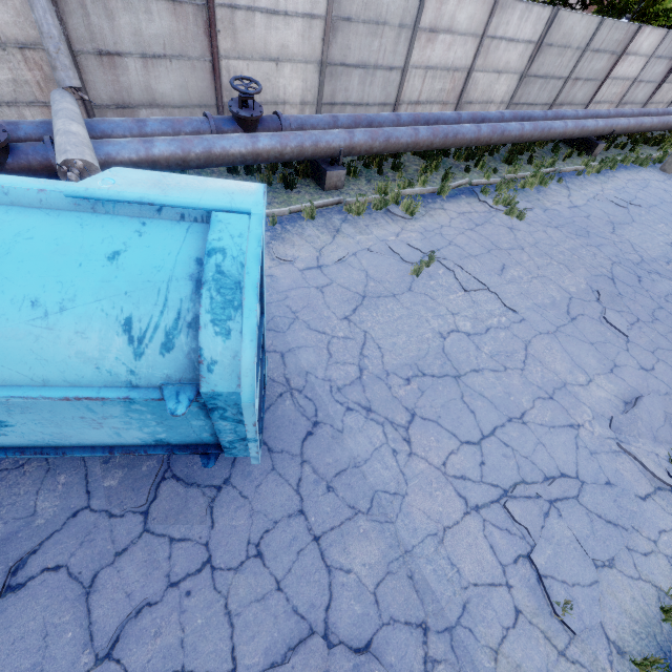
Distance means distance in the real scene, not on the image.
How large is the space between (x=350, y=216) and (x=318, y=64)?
474cm

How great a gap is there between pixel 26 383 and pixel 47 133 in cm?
620

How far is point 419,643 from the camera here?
3244 mm

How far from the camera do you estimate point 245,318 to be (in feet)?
7.10

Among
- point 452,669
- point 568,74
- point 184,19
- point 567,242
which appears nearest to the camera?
point 452,669

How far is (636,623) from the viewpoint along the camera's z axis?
11.9 feet

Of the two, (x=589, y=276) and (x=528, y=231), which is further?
(x=528, y=231)

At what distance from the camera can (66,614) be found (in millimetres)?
2990

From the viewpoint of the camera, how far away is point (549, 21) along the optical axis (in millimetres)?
11633

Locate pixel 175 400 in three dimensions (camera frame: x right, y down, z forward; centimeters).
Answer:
(-108, 44, 228)

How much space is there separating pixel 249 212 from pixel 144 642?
378 centimetres

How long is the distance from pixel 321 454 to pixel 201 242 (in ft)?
9.74

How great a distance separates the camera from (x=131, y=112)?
312 inches

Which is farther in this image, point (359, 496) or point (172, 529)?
point (359, 496)

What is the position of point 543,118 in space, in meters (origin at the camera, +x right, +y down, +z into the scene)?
(7.44, -7.81, 12.05)

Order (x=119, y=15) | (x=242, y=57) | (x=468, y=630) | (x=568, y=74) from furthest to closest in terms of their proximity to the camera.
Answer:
(x=568, y=74)
(x=242, y=57)
(x=119, y=15)
(x=468, y=630)

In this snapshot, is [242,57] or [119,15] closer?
[119,15]

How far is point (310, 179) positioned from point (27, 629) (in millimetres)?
9124

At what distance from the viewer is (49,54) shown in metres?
5.80

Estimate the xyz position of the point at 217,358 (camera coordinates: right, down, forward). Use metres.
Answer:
(-0.77, 0.15, 2.20)

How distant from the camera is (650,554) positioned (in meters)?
4.11

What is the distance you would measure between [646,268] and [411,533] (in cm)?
943

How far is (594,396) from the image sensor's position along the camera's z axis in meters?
5.59
